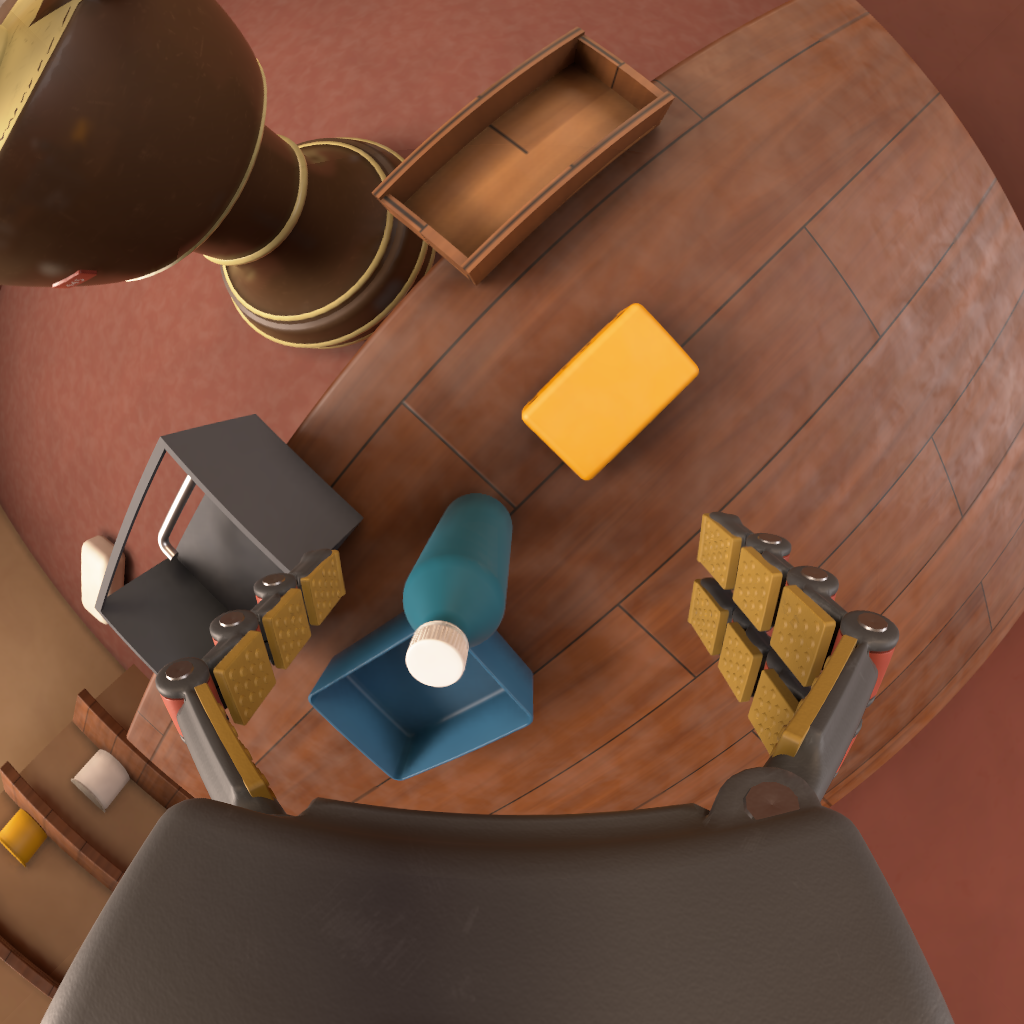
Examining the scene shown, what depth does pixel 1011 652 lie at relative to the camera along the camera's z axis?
0.88 m

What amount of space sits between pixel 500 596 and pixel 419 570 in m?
0.05

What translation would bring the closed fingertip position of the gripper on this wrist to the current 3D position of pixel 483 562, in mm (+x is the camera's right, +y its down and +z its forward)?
(-18, 7, 94)

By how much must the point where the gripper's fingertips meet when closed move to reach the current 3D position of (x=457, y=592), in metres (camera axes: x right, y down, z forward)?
(-0.030, 0.020, 0.072)

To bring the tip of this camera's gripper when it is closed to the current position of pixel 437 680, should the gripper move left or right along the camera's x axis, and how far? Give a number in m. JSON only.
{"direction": "left", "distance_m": 0.037}

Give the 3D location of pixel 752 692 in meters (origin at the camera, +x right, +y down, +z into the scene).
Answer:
(0.074, 0.056, 0.124)

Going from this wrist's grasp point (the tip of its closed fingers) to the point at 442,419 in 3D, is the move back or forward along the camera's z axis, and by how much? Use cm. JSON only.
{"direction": "forward", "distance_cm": 20.4}

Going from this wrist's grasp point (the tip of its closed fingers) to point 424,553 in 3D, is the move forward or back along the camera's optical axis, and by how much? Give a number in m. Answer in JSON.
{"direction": "forward", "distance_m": 0.110}

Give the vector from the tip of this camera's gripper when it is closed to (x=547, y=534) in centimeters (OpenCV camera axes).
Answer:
(2.8, -0.3, 23.0)

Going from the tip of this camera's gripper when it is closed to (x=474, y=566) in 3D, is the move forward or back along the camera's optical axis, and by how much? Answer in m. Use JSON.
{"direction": "forward", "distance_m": 0.086}

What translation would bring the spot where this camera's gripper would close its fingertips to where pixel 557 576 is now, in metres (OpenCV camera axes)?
(0.038, 0.035, 0.242)

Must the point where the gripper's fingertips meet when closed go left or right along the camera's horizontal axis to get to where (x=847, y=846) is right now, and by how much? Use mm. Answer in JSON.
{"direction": "right", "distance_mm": 35}

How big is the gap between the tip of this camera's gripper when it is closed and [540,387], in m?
0.23

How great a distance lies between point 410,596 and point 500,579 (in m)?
0.05

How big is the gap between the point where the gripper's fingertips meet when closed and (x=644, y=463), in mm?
244

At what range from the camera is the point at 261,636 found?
0.11m

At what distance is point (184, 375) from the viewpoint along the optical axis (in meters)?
1.12

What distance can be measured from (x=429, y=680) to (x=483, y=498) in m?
0.19

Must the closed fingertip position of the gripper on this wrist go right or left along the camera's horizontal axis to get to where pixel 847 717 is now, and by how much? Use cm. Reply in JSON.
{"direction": "right", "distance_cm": 5.6}

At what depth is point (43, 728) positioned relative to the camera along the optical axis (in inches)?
38.37
